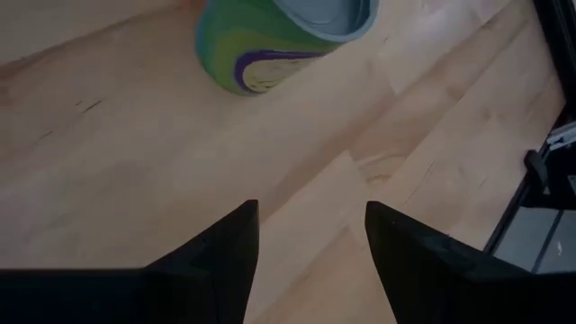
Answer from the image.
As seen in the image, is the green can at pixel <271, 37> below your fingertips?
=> no
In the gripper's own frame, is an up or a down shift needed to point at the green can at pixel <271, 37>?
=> up
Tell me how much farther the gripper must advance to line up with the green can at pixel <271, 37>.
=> around 0.033 meters
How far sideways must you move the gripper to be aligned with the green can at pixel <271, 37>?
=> left by 0.018 meters
